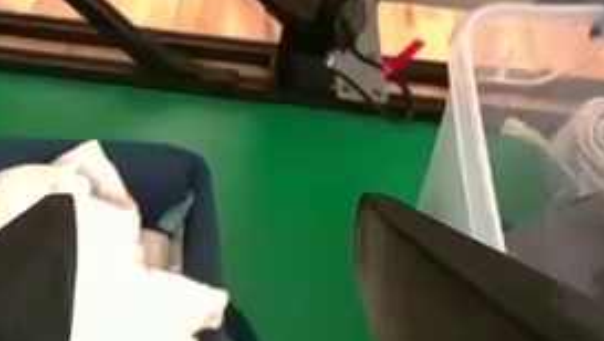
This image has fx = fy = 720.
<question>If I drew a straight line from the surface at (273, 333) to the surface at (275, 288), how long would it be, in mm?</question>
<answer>40 mm</answer>
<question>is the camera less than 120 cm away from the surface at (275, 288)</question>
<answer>yep</answer>
